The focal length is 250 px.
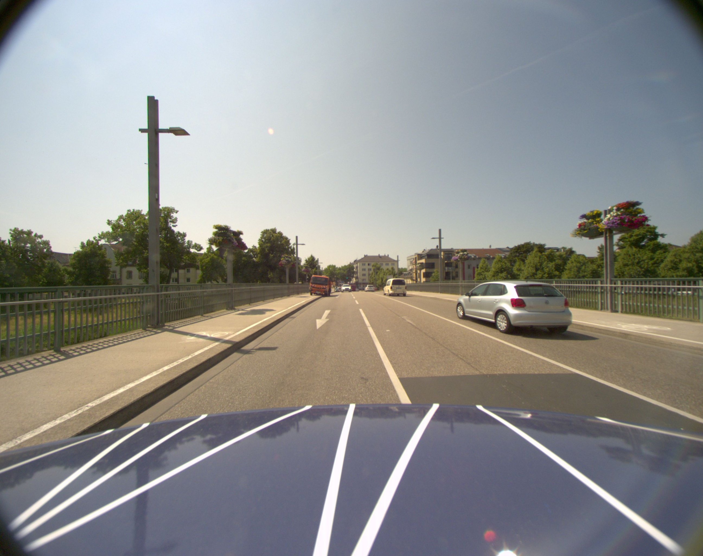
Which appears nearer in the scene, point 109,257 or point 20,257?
point 20,257

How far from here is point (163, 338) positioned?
6757 mm

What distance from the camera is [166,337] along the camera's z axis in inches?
271

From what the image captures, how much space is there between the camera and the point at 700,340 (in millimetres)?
5882

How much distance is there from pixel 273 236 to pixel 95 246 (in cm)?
3719

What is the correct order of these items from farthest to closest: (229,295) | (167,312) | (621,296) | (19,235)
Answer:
(19,235) > (229,295) > (621,296) > (167,312)

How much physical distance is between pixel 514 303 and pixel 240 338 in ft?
24.2

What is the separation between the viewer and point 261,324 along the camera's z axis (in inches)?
350

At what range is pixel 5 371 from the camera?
432 centimetres

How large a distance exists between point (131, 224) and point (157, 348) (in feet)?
173

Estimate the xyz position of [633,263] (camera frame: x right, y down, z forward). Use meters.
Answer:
(50.38, -3.07, 44.32)

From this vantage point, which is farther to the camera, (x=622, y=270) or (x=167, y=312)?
(x=622, y=270)

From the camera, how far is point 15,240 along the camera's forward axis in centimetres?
5071

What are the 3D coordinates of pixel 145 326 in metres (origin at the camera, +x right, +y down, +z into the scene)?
(-6.04, 1.33, 7.18)

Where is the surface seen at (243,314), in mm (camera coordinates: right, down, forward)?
(-5060, 1571, 11450)

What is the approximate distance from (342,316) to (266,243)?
52.0m

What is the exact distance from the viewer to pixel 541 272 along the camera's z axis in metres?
47.7

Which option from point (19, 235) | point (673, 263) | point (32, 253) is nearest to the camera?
point (673, 263)

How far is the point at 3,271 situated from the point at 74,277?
1305cm

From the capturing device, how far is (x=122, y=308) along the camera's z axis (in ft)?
21.1

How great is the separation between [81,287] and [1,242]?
14.4m

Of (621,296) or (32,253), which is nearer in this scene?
(621,296)

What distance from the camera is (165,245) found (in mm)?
47862
